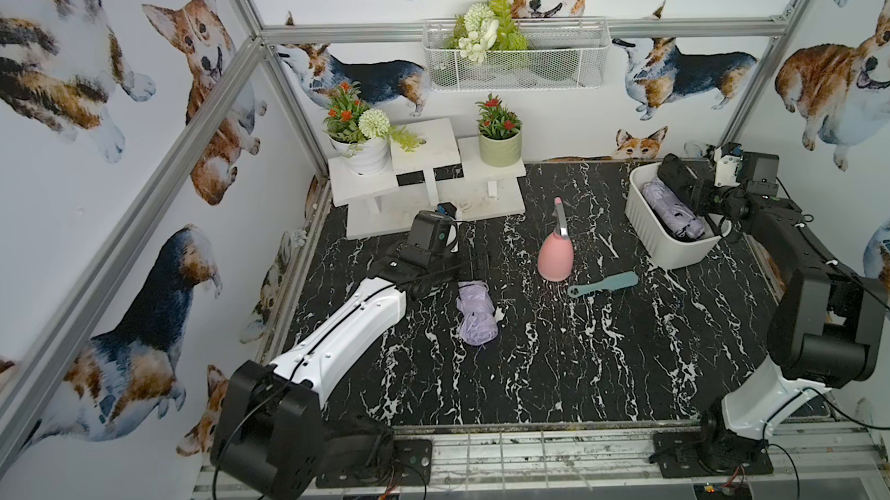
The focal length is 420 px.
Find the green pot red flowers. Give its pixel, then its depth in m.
(499, 131), 0.927 m
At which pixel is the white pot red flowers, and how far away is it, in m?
(361, 132), 0.897 m
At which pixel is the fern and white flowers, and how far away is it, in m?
(482, 29), 0.807 m
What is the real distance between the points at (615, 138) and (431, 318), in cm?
72.7
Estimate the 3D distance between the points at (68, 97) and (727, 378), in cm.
116.5
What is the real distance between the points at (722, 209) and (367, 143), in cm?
73.7
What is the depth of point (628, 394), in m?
0.833
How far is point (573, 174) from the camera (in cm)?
122.5
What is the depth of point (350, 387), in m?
0.845
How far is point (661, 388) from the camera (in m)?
0.836
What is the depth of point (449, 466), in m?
0.758
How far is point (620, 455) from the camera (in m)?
0.773
